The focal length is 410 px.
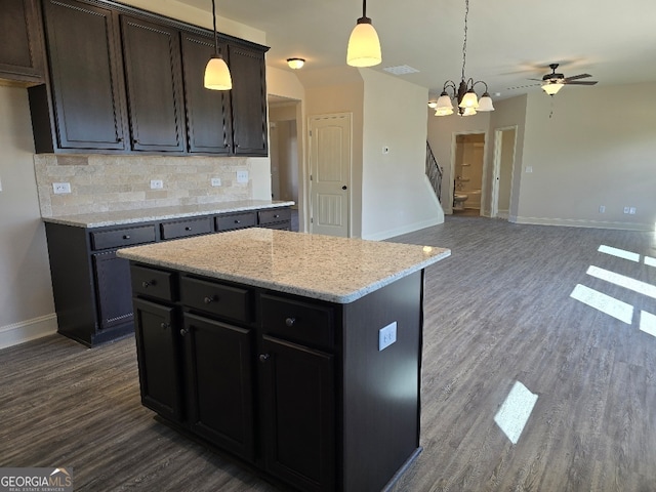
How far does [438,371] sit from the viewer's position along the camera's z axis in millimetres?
2705

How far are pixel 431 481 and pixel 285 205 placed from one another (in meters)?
3.07

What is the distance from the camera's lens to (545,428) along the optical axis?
2094 millimetres

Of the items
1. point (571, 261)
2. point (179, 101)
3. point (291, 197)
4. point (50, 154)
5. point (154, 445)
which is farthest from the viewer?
point (291, 197)

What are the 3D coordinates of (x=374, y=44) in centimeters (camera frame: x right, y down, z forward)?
(21, -93, 190)

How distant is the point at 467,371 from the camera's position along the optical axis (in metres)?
2.70

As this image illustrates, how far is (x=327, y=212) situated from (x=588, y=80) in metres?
5.29

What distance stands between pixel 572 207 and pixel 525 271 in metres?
4.55

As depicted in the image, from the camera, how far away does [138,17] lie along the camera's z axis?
3.31 m

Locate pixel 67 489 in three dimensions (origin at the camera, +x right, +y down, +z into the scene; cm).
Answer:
(-109, 102, 173)

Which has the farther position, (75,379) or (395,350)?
(75,379)

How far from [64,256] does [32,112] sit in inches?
42.6

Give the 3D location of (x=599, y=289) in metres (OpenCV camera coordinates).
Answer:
(2.89, 0.46, 4.41)

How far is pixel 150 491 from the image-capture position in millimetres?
1700

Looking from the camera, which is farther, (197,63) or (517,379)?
(197,63)

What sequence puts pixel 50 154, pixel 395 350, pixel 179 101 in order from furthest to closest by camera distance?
pixel 179 101 > pixel 50 154 > pixel 395 350

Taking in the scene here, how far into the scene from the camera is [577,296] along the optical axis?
418 centimetres

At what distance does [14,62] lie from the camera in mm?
2686

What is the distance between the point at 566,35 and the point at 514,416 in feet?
15.4

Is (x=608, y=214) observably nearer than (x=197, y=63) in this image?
No

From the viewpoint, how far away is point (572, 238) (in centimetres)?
744

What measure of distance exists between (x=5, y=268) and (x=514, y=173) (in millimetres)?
9285

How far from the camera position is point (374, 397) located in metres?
1.55
